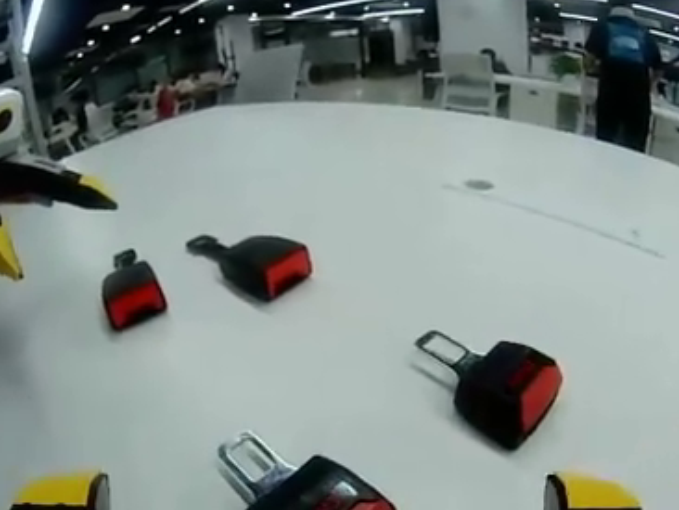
How far off is the surface at (336, 52) from the surface at (30, 436), in cm? Number only.
652.3
How far is the surface at (488, 269) from where the picture was taken, in cm? Number only.
32.4
Depth estimate for the surface at (336, 52), please. (in cm) Number only.
574.4
From where this photo was taken, how far away is the surface at (477, 158), in cm? Number only.
64.2
what is distance of the surface at (119, 195) to the camera
(in cm) Number only.
65.3
If I'm looking through this camera, how far away is the surface at (548, 140), in cm? Number only.
82.0
